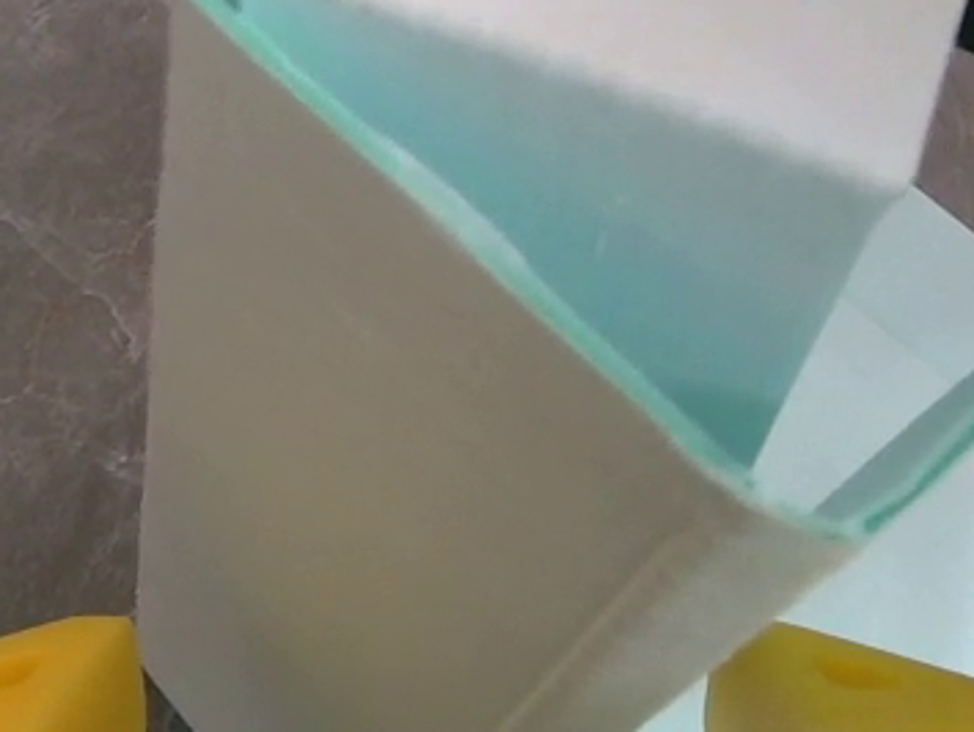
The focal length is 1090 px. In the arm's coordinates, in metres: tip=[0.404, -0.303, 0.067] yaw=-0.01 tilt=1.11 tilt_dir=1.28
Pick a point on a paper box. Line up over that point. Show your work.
Paper box: at (425, 513)
Spot straight below the gripper: (291, 729)
Error right in the picture: about -0.015 m (measured in the arm's xy plane; from this camera angle, the point appears right of the landing spot)
Error up in the picture: about 0.002 m
Picture right, in the arm's axes = (cos(yaw), sin(yaw)) = (cos(-0.01), sin(-0.01)) = (1.000, -0.010)
Picture up, in the arm's axes = (-sin(yaw), cos(yaw)) = (0.010, 1.000)
Move = error right * picture right + error up * picture up = -0.015 * (1.000, -0.010) + 0.002 * (0.010, 1.000) = (-0.015, 0.002) m
Target = tip + move = (0.404, -0.303) + (-0.015, 0.002) = (0.389, -0.301) m
Distance to move = sqrt((-0.015)^2 + 0.002^2) = 0.015 m
Lined up before the move (within 0.02 m)? 0.015 < 0.02, so yes
